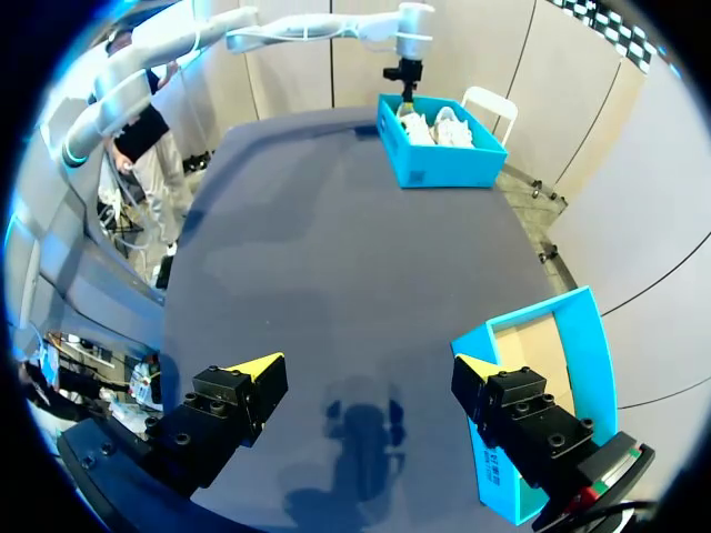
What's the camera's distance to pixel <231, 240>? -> 499 millimetres
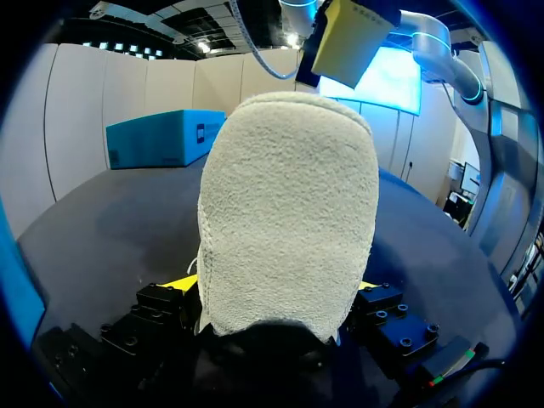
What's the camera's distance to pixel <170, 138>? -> 356 millimetres
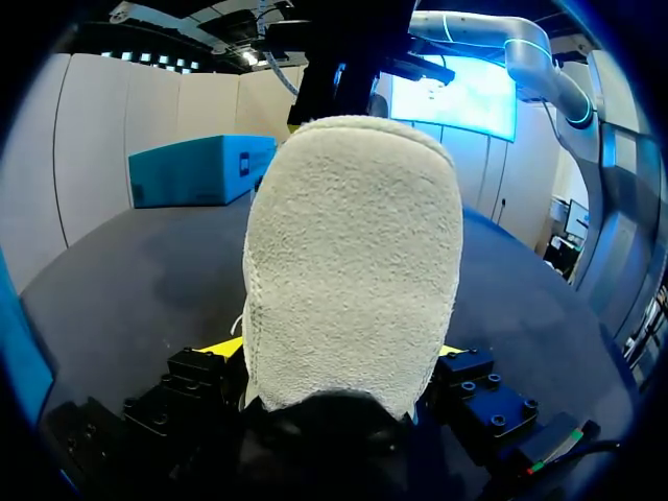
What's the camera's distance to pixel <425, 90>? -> 1288 millimetres
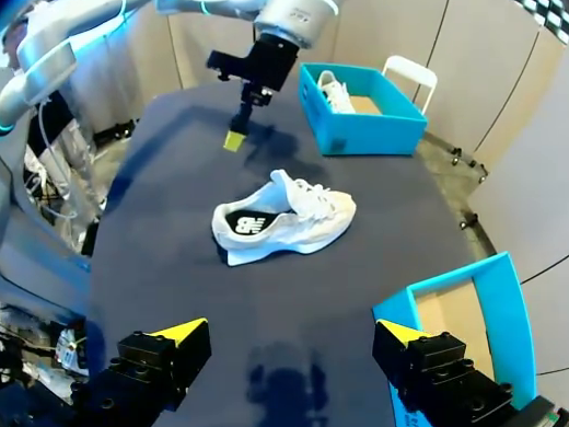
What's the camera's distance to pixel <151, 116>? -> 769 millimetres
